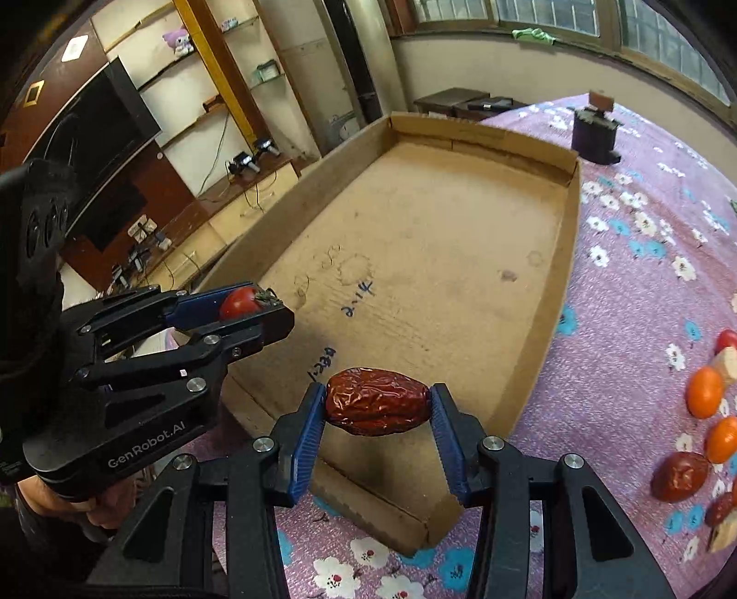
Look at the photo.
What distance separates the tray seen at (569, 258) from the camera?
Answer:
13.4 cm
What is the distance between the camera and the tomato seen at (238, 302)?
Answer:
13.1 cm
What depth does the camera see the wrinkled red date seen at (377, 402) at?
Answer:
10.5 cm
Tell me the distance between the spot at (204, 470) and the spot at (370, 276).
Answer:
15.4 cm
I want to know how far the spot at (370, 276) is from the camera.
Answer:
19.0 cm
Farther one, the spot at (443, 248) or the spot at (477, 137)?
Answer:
the spot at (477, 137)
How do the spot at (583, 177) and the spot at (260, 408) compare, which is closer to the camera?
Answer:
the spot at (260, 408)
